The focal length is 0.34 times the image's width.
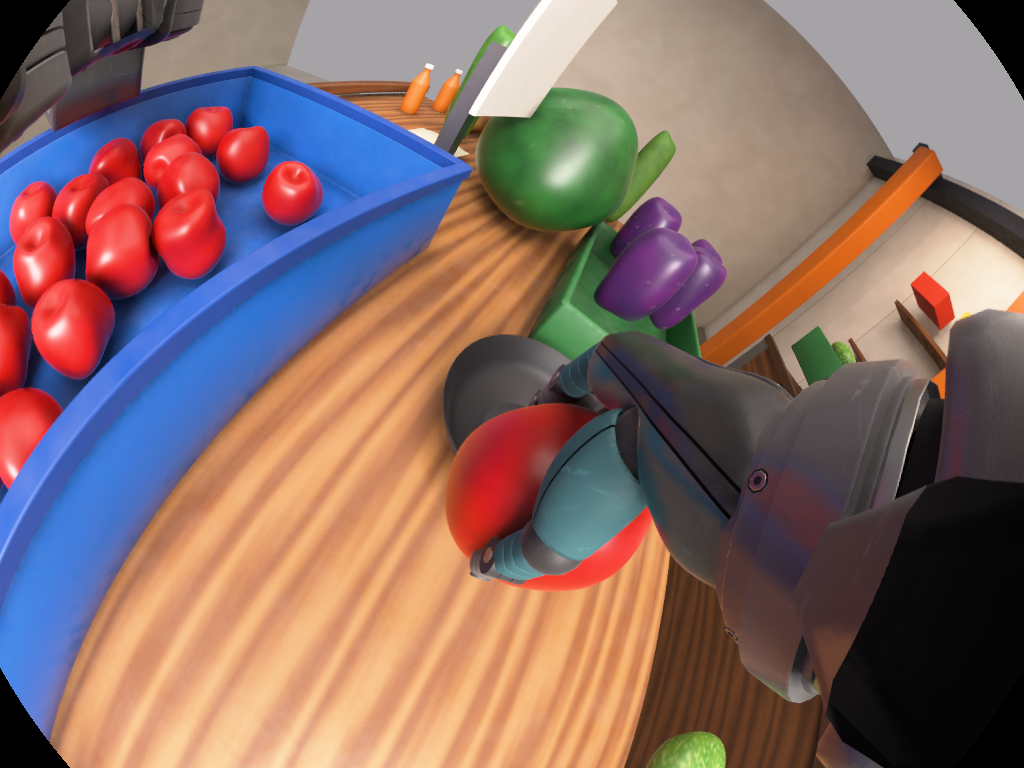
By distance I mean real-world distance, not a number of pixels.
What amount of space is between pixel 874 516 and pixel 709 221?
3.400 metres

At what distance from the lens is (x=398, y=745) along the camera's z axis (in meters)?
0.209

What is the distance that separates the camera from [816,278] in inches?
63.92

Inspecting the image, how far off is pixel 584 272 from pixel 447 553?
77.2 cm

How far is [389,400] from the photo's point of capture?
43.5cm

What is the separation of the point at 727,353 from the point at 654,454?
8.769ft

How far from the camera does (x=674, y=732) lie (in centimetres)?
62.5

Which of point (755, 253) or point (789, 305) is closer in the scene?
point (789, 305)

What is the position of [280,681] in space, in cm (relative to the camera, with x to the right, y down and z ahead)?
(-22.0, 28.3, 19.7)

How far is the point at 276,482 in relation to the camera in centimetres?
30.7

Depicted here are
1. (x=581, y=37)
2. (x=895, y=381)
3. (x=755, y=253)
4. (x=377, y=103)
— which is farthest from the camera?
(x=755, y=253)

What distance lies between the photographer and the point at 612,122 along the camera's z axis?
604 mm

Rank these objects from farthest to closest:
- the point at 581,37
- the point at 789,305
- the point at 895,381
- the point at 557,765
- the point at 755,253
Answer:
the point at 755,253 → the point at 789,305 → the point at 581,37 → the point at 557,765 → the point at 895,381

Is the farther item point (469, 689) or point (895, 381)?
point (469, 689)

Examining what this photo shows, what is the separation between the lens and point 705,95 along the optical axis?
1.849 m

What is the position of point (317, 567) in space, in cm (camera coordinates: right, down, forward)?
(-19.7, 18.6, 28.6)

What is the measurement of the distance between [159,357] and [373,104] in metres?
1.354

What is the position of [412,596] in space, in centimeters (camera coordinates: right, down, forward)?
(-10.6, 22.7, 32.0)

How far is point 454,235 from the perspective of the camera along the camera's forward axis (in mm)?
710

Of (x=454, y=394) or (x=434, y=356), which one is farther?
(x=434, y=356)

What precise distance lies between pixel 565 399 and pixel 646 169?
4.453 feet

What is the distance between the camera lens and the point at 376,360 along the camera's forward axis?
0.455m

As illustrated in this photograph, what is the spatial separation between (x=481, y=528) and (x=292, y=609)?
27.9 centimetres
